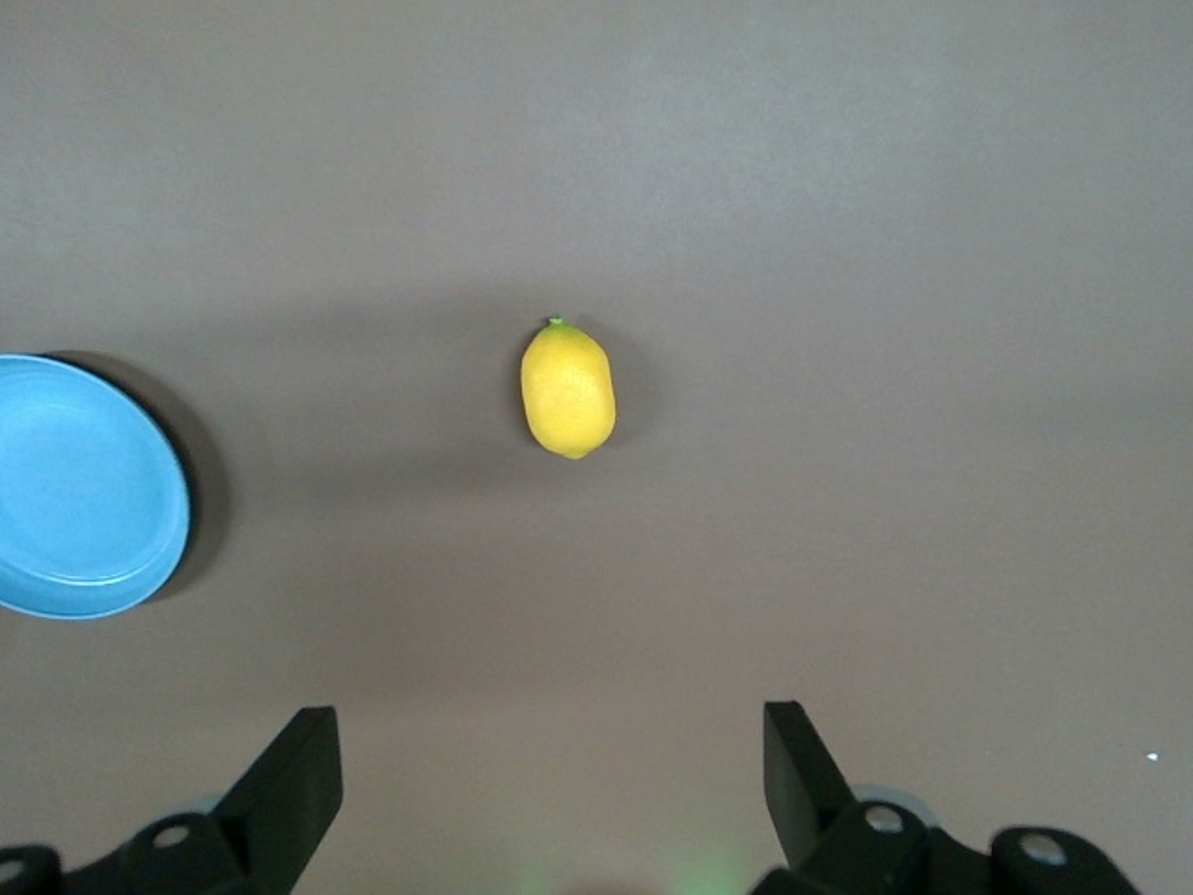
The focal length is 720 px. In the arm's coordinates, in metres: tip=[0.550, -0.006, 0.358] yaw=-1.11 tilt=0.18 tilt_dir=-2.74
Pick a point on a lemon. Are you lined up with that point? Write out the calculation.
Lemon: at (569, 401)
Where the gripper would land: (583, 404)
Error right in the picture ~ -0.009 m
Error up in the picture ~ 0.001 m
Picture right, in the arm's axes = (cos(yaw), sin(yaw)) = (cos(-1.11), sin(-1.11)) = (0.445, -0.896)
Picture up, in the arm's axes = (-sin(yaw), cos(yaw)) = (0.896, 0.445)
Move = error right * picture right + error up * picture up = -0.009 * (0.445, -0.896) + 0.001 * (0.896, 0.445) = (-0.003, 0.009) m
Target = tip + move = (0.550, -0.006) + (-0.003, 0.009) = (0.547, 0.003) m
Length of the move = sqrt((-0.003)**2 + 0.009**2) = 0.009 m
Lined up (within 0.02 m)? 0.009 < 0.02, so yes
